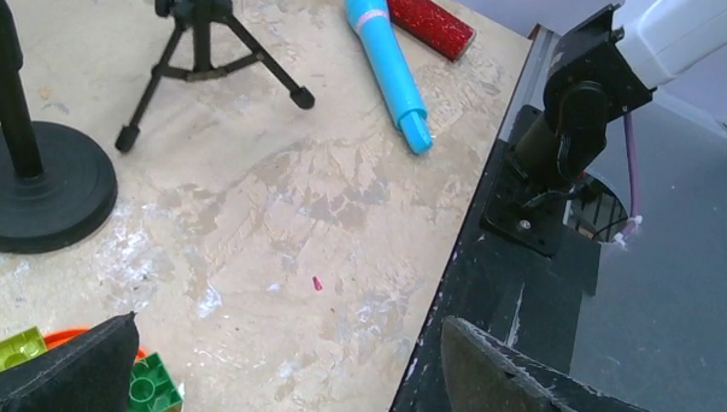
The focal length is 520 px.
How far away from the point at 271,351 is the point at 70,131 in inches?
8.72

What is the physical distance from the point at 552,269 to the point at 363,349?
0.636 feet

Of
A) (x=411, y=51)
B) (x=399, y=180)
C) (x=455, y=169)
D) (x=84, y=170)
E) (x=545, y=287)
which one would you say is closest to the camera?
(x=84, y=170)

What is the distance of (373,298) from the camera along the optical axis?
38.7cm

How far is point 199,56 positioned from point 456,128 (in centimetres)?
26.6

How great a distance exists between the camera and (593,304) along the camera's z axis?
44.5 centimetres

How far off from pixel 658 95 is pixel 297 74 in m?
0.481

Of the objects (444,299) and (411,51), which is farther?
(411,51)

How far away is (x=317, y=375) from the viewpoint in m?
0.334

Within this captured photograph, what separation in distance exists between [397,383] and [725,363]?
29.9cm

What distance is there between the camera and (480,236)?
45.6 centimetres

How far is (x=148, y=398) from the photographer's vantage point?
0.254 meters

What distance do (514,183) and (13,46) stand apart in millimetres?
407

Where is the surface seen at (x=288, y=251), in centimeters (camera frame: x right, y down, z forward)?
(-5.7, 3.4, 38.7)

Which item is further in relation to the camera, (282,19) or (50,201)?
(282,19)

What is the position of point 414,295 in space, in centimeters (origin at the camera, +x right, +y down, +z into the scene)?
(3.8, 6.9, 40.0)

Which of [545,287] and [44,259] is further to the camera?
[545,287]

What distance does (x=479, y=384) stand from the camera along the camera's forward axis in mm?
113

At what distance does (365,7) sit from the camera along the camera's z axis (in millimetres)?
568

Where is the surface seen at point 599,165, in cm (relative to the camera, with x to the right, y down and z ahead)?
(25.2, -4.2, 58.3)

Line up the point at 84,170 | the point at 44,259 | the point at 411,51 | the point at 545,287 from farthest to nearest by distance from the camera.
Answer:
1. the point at 411,51
2. the point at 545,287
3. the point at 84,170
4. the point at 44,259

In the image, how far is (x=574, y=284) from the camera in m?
0.451

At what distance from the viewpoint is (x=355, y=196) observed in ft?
1.452
